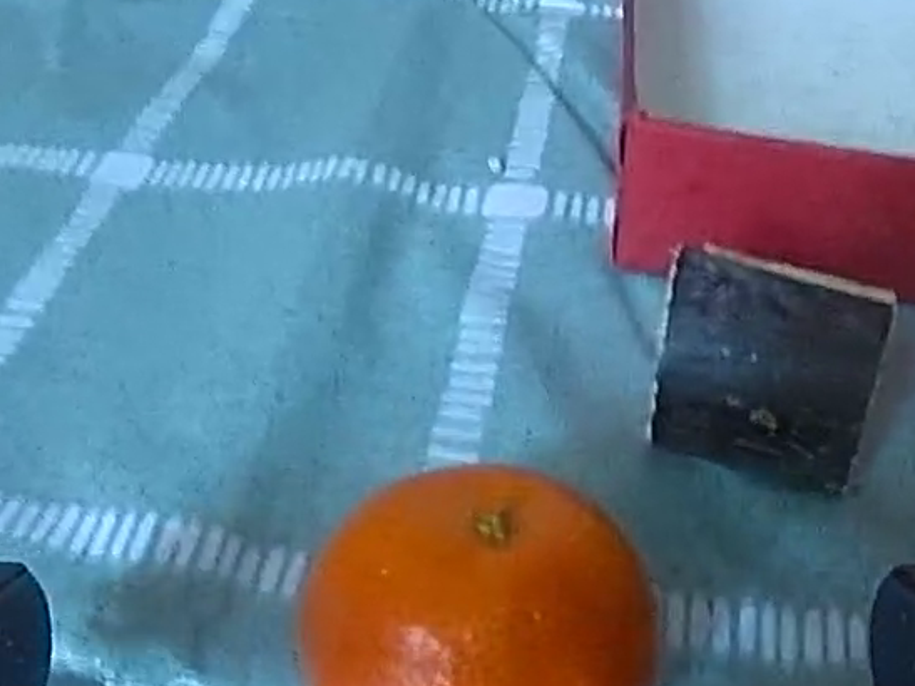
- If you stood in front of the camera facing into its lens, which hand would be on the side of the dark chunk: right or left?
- Left.
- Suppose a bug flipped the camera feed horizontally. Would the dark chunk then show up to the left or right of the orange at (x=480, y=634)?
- Left.
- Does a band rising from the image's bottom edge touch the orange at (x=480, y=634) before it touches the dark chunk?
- Yes.
